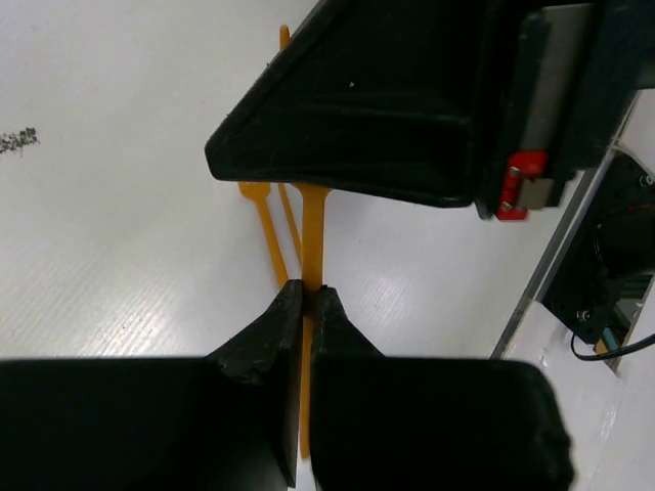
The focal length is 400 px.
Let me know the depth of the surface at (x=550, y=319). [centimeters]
37.0

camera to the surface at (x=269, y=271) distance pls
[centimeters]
29.7

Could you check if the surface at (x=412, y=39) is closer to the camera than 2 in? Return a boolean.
False

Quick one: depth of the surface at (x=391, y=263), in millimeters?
330

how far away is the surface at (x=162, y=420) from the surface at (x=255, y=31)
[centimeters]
34.0

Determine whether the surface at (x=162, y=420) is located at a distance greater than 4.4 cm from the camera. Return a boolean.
False

